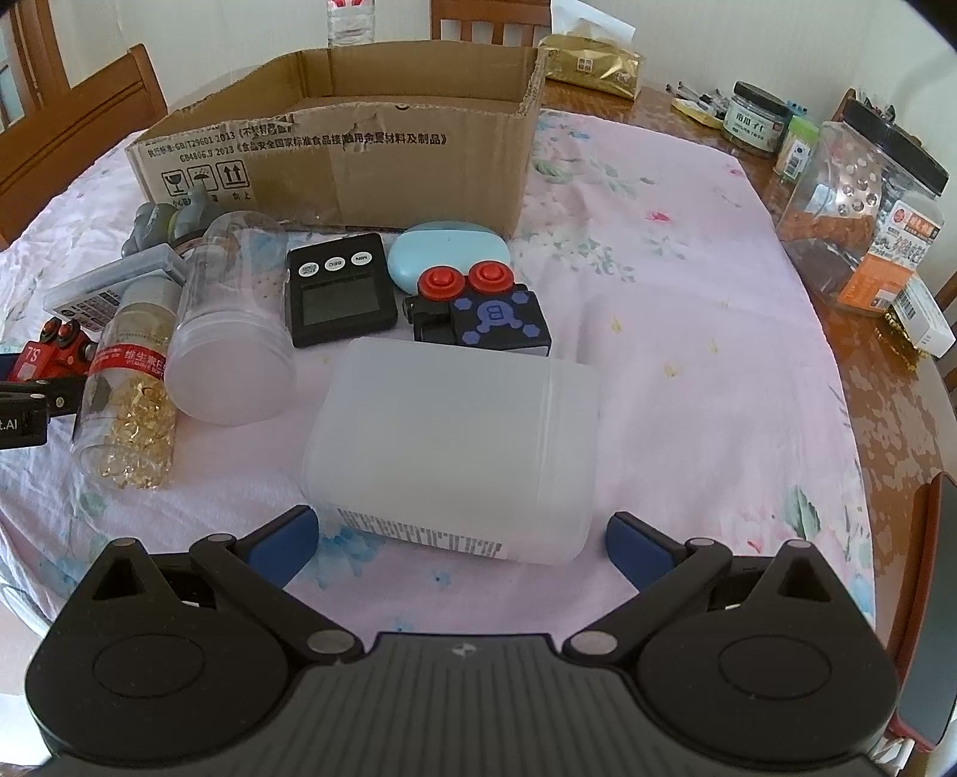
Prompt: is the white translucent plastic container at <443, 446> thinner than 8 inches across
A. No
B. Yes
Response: B

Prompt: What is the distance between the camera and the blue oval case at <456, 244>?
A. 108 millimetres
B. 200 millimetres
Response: B

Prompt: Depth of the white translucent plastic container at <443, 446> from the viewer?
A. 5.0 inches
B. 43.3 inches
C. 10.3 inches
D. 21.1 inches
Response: A

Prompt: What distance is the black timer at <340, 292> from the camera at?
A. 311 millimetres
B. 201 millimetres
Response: B

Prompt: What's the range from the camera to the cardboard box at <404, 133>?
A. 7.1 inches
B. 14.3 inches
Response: A

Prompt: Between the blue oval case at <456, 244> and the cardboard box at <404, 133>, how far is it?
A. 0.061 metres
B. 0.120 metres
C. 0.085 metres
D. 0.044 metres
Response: A

